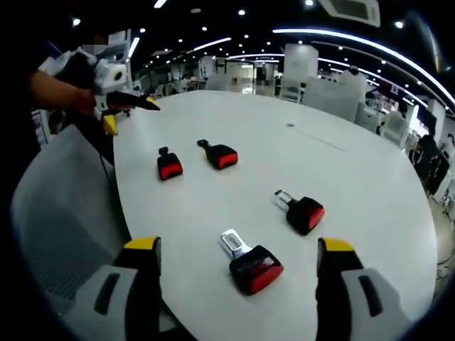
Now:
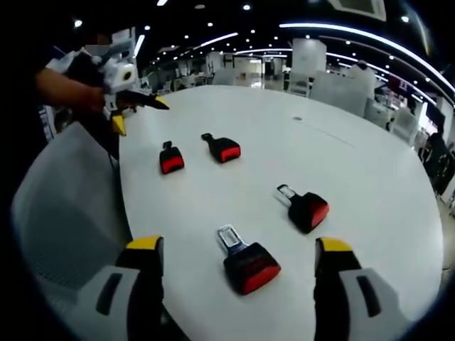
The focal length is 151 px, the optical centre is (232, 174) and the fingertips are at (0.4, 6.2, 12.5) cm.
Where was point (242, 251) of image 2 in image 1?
[246, 254]
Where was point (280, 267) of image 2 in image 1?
[283, 267]
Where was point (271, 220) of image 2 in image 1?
[270, 225]
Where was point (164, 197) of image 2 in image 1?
[164, 204]
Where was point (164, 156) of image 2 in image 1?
[162, 162]
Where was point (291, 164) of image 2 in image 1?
[285, 170]
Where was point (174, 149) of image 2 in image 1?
[171, 155]
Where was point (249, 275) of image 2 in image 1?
[254, 276]
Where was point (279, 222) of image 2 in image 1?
[277, 226]
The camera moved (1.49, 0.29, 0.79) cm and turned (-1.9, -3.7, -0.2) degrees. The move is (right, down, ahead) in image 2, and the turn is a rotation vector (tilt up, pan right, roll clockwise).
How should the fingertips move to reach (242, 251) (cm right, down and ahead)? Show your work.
Same point in image 1: (246, 254)
Lens distortion: too large to triangulate
Estimated depth ≈ 14.6 cm
Right of the camera ≈ 1.1 cm
Down from the camera ≈ 8.2 cm
From the fingertips = (right, down, depth) - fingertips = (1.1, 8.2, 14.6) - (0.4, 6.2, 12.5) = (0.7, 2.0, 2.1) cm
Is that point where the fingertips would close? no
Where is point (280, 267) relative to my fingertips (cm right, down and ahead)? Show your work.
Same point in image 1: (283, 267)
Lens distortion: too large to triangulate
Estimated depth ≈ 13.3 cm
Right of the camera ≈ 5.2 cm
Down from the camera ≈ 9.9 cm
From the fingertips = (right, down, depth) - fingertips = (5.2, 9.9, 13.3) - (0.4, 6.2, 12.5) = (4.8, 3.7, 0.8) cm
Is that point where the fingertips would close? no
